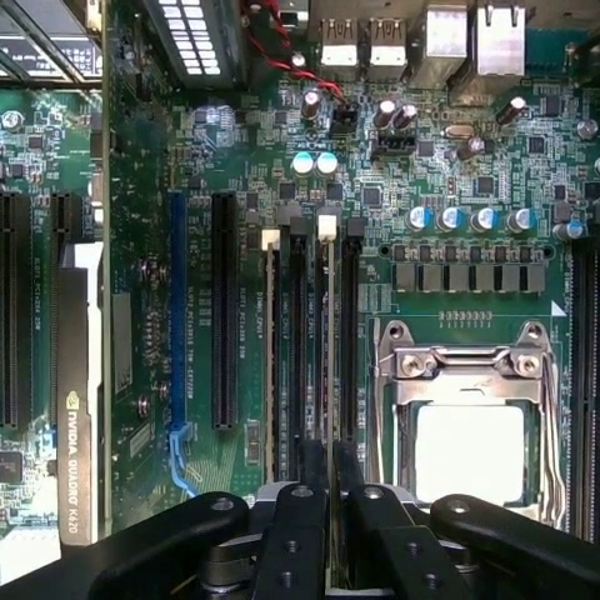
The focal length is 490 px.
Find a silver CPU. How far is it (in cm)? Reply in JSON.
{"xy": [468, 450], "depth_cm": 19.1}
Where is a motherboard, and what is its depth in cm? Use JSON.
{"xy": [453, 163], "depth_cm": 19.6}
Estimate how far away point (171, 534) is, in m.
0.089
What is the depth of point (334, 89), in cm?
17.2
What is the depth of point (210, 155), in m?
0.195
